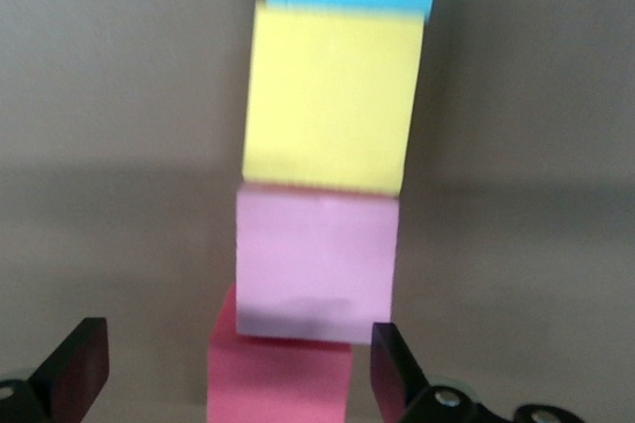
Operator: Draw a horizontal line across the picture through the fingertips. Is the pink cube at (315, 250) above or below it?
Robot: above
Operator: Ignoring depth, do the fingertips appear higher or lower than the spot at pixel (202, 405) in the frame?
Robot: higher
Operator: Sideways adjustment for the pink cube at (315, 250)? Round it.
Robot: 0.03 m to the right
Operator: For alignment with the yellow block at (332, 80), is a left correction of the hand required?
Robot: no
